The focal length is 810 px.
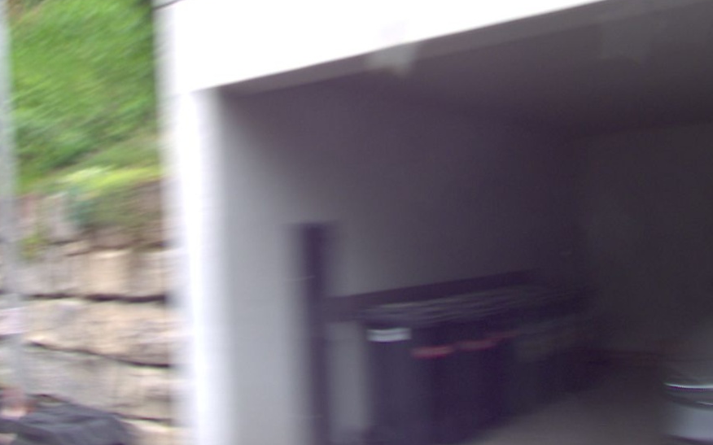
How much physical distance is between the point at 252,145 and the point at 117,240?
1.06m

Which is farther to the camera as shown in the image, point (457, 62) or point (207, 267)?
point (457, 62)

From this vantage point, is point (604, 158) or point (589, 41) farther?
point (604, 158)

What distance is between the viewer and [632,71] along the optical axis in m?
5.81

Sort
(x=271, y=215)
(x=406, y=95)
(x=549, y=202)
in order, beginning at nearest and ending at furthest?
1. (x=271, y=215)
2. (x=406, y=95)
3. (x=549, y=202)

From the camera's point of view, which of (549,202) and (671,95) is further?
(549,202)

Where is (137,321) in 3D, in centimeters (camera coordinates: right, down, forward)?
(-126, 55, 455)

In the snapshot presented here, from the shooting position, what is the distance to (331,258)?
497cm

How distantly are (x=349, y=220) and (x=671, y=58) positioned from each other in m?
2.33

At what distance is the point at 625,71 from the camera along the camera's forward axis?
19.0 feet

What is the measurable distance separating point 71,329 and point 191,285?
974 millimetres

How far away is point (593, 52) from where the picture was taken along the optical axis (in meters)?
5.22

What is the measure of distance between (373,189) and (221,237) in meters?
1.50

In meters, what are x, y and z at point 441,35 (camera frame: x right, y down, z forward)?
(0.37, -0.80, 3.69)

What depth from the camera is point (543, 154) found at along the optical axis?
7.93m

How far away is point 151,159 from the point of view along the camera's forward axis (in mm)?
4868

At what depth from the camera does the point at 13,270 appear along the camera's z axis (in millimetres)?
5466

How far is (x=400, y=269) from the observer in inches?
223

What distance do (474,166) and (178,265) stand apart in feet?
10.0

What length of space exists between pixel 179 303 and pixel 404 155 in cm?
207

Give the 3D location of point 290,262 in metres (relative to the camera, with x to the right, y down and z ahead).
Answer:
(-0.38, 0.23, 4.66)

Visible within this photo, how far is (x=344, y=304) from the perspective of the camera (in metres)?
5.08

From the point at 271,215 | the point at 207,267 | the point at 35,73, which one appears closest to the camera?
the point at 207,267
